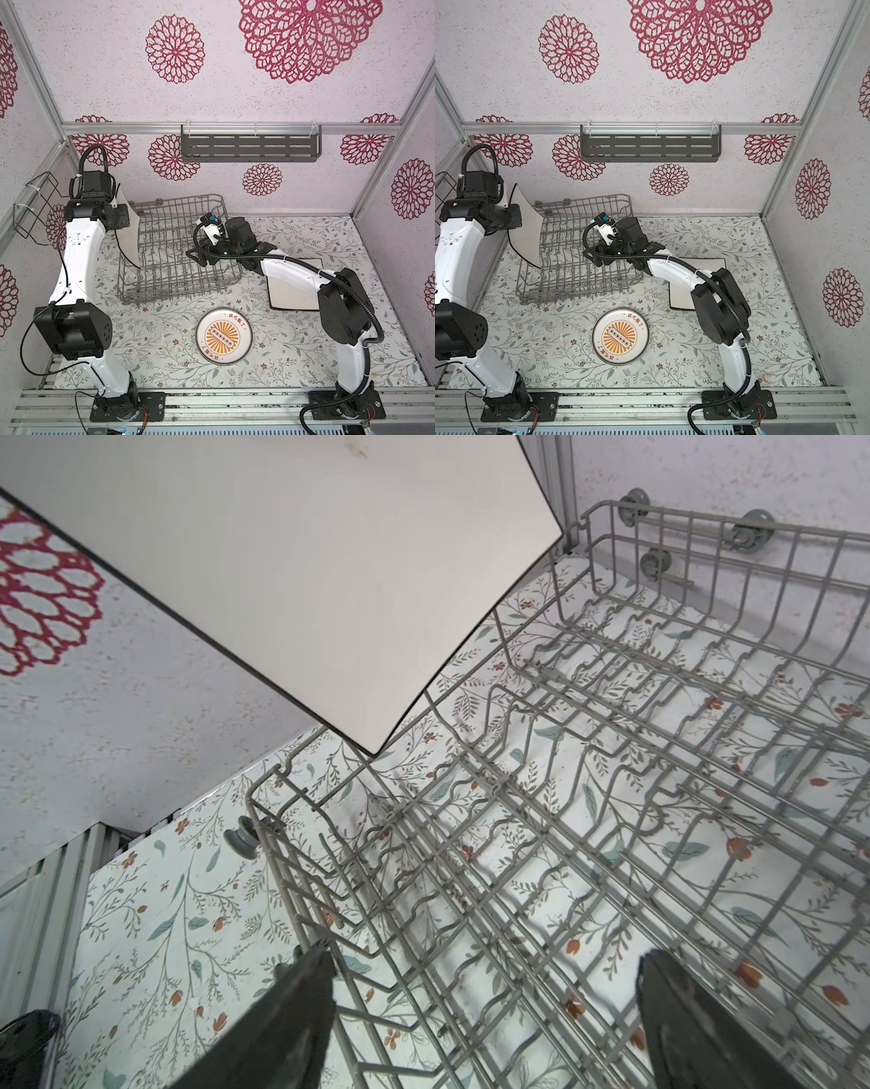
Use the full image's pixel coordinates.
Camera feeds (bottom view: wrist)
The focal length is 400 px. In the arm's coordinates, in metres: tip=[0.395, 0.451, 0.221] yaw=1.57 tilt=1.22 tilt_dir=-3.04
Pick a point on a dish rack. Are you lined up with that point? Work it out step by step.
Dish rack: pixel (661, 769)
Where the gripper would land, going straight down: (572, 1061)
Gap right in the picture ≈ 0.099 m
Gap up in the picture ≈ 0.177 m
Picture right, in the arm's axes = (cos(yaw), sin(yaw)) = (cos(1.57), sin(1.57)) = (0.001, 1.000)
Picture up, in the arm's axes = (-sin(yaw), cos(yaw)) = (-1.000, 0.001)
Move = gap right × picture right + gap up × picture up = 0.099 × (0.001, 1.000) + 0.177 × (-1.000, 0.001) = (-0.177, 0.099) m
Goal = tip + move = (0.395, 0.451) + (-0.177, 0.099) = (0.218, 0.550) m
Distance to move = √((-0.177)² + 0.099²) = 0.203 m
Lined up (within 0.02 m)? 0.203 ≥ 0.02, so no
